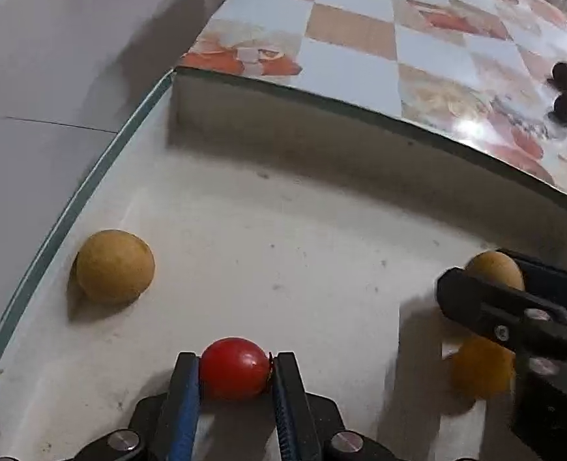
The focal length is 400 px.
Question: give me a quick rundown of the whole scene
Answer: A black gripper is reaching into a shallow white tray with its fingers on either side of a small shiny red ball-shaped item. A few tan and orange round items are also in view, along with a black bolted part on the right. Behind the tray is a checkered surface with a reddish pattern, and there's grey floor or tabletop at the left.

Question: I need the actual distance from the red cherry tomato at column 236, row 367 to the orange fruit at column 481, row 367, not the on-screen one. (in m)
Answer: 0.083 meters.

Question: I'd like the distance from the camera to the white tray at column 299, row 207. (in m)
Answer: 0.167 meters.

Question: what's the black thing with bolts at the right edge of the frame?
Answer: Looks like a black mechanical part

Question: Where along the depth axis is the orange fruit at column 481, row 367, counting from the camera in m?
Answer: 0.120 meters.

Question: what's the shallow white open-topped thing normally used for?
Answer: Holding or carrying small items

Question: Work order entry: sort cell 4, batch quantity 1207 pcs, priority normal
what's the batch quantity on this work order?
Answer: The batch quantity is 1207 pcs.

